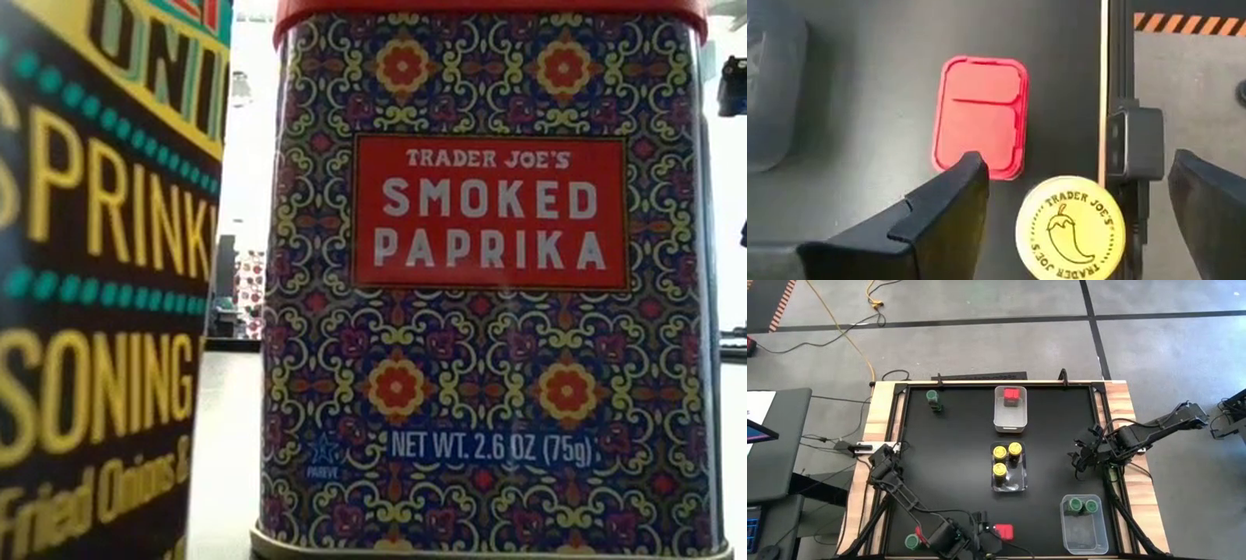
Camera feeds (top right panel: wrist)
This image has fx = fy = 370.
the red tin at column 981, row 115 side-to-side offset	Left by 1.7 inches.
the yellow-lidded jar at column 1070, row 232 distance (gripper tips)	2.4 inches.
